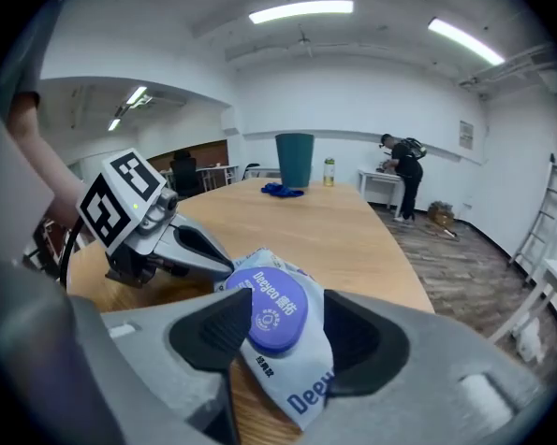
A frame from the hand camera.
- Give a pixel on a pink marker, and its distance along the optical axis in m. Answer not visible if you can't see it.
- not visible
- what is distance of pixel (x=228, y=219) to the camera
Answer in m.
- 0.39 meters
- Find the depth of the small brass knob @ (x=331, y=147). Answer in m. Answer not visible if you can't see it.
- not visible
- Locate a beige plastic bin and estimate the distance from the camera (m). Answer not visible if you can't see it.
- not visible
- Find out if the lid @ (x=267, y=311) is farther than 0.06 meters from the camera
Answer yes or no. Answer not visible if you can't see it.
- Yes
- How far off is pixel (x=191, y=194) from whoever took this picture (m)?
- 2.31 meters
